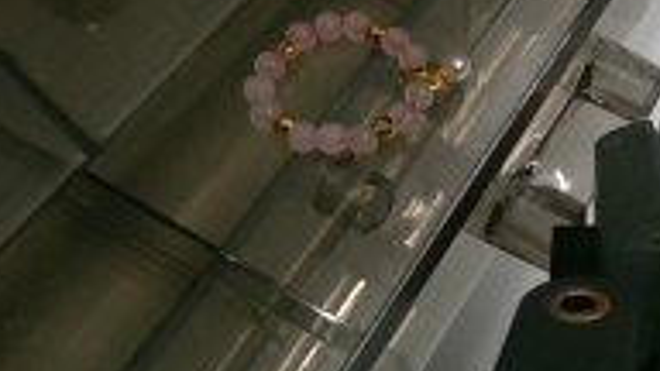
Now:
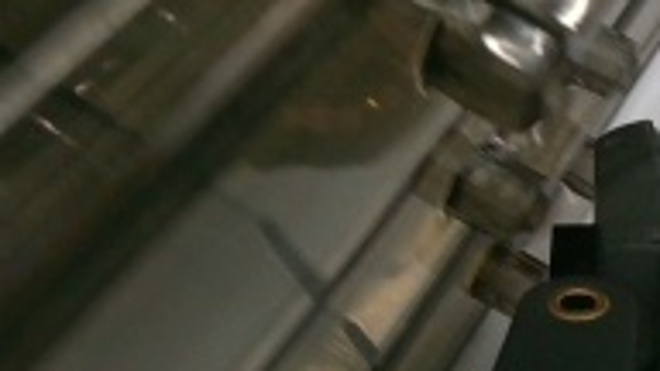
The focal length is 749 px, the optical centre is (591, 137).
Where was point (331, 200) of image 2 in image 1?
[95, 59]
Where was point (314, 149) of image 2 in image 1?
out of view
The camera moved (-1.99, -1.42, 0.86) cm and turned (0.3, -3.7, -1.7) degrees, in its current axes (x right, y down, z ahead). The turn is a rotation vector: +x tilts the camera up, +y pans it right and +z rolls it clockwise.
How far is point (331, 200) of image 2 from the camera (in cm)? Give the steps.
Match in image 1: (95, 59)
Lens distortion: small
Corrected for the turn = (95, 59) rotated by (-0.3, 3.7, 1.7) degrees = (164, 53)
Disparity in x = 164 - 331 = -167 px
Pixels from centre = 164 - 591 = -427 px
Depth = (focal length * move right - pixels from centre * move ahead) / disparity = (749 * (-1.99) - (-427) * 0.86) / (-167) = (-1490.51 - (-367.22)) / (-167) = -1123.29 / (-167) = 6.7 cm
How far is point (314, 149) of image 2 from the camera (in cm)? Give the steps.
Match in image 1: out of view, so can't triangulate
Estimated depth: about 5.9 cm
